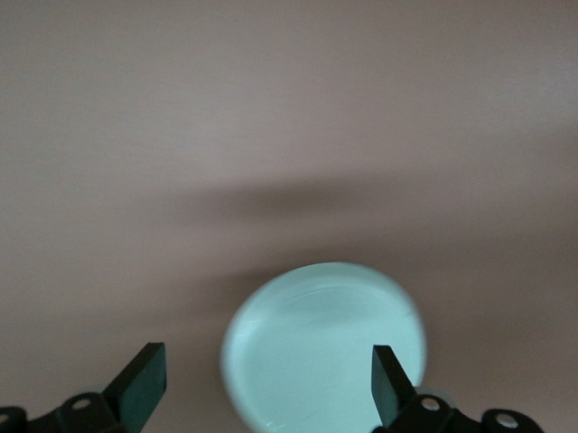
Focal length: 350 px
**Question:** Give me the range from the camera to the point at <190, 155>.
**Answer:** about 0.275 metres

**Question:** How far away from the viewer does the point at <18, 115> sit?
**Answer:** about 0.259 metres

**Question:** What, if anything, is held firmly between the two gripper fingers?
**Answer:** Nothing appears firmly held

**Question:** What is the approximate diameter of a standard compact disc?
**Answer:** A standard compact disc is approximately 12 centimetres in diameter.

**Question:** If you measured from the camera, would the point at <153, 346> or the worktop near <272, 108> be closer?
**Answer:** the point at <153, 346>

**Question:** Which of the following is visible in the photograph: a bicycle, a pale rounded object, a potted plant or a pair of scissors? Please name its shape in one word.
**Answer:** Rounded

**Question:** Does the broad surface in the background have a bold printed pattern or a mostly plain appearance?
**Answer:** The background surface appears mostly plain, with soft, blurry darker shading across it.

